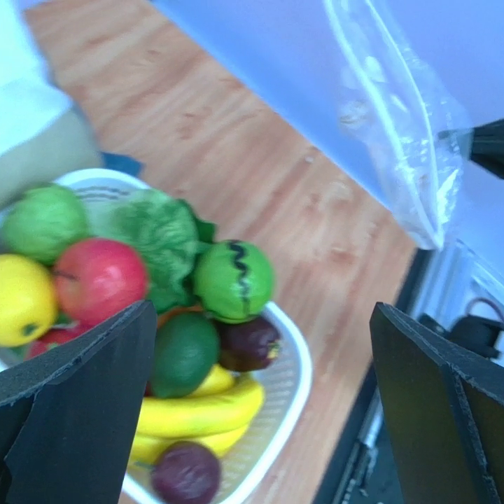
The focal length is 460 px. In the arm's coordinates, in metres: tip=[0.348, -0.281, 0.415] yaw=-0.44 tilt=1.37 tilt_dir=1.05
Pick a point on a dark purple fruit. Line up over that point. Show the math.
Dark purple fruit: at (185, 477)
Where the gripper would land: (112, 435)
Gap right in the picture ≈ 0.053 m
Gap up in the picture ≈ -0.040 m
Picture right, in the arm's axes = (cos(yaw), sin(yaw)) = (cos(-0.44), sin(-0.44)) = (0.905, -0.426)
Picture up, in the arm's axes = (-sin(yaw), cos(yaw)) = (0.426, 0.905)
Move = gap right × picture right + gap up × picture up = 0.053 × (0.905, -0.426) + (-0.040) × (0.426, 0.905) = (0.031, -0.059) m
New position = tip + move = (0.348, -0.281) + (0.031, -0.059) = (0.379, -0.340) m
Distance to move = √(0.031² + (-0.059)²) = 0.067 m
Lined up before the move (within 0.02 m)? 0.067 ≥ 0.02, so no
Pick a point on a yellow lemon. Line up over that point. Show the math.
Yellow lemon: at (8, 309)
Where the gripper would land: (112, 435)
Gap right in the picture ≈ -0.111 m
Gap up in the picture ≈ 0.079 m
Picture right, in the arm's axes = (cos(yaw), sin(yaw)) = (cos(-0.44), sin(-0.44)) = (0.905, -0.426)
Picture up, in the arm's axes = (-sin(yaw), cos(yaw)) = (0.426, 0.905)
Move = gap right × picture right + gap up × picture up = -0.111 × (0.905, -0.426) + 0.079 × (0.426, 0.905) = (-0.067, 0.119) m
New position = tip + move = (0.348, -0.281) + (-0.067, 0.119) = (0.281, -0.162) m
Distance to move = √((-0.067)² + 0.119²) = 0.137 m
Lined up before the move (within 0.02 m)? 0.137 ≥ 0.02, so no
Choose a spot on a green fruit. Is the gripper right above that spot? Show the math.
Green fruit: at (234, 270)
Where the gripper would land: (112, 435)
Gap right in the picture ≈ 0.071 m
Gap up in the picture ≈ 0.135 m
Picture right, in the arm's axes = (cos(yaw), sin(yaw)) = (cos(-0.44), sin(-0.44)) = (0.905, -0.426)
Picture up, in the arm's axes = (-sin(yaw), cos(yaw)) = (0.426, 0.905)
Move = gap right × picture right + gap up × picture up = 0.071 × (0.905, -0.426) + 0.135 × (0.426, 0.905) = (0.122, 0.092) m
New position = tip + move = (0.348, -0.281) + (0.122, 0.092) = (0.470, -0.189) m
Distance to move = √(0.122² + 0.092²) = 0.153 m
Lined up (within 0.02 m)? 0.153 ≥ 0.02, so no
